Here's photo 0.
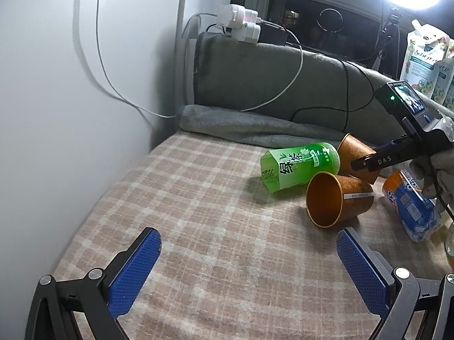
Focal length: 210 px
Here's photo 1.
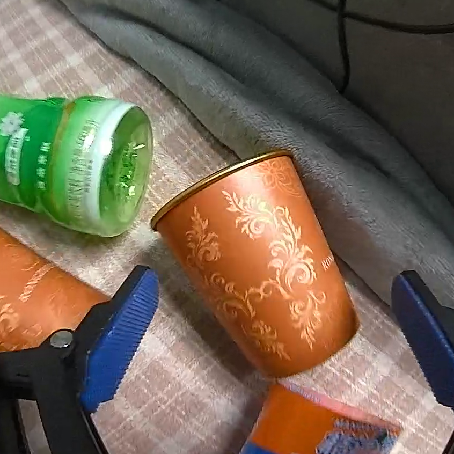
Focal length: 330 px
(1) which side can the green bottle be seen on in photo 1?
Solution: left
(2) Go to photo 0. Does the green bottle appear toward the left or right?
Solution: right
